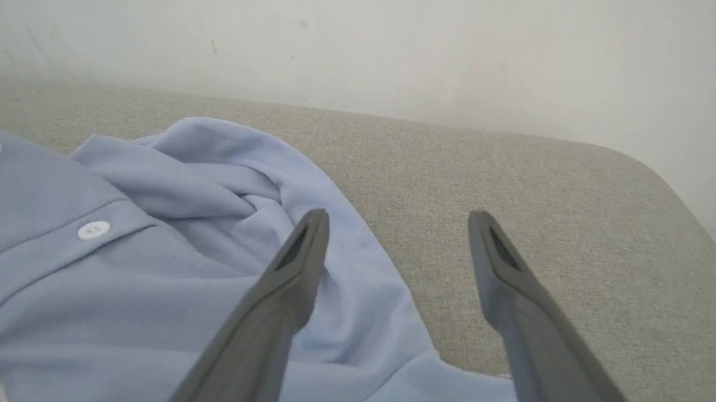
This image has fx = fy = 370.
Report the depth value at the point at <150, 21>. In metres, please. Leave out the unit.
0.489
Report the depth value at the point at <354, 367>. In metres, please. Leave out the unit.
0.173
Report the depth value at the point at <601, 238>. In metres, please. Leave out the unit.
0.275
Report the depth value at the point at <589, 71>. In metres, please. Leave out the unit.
0.446
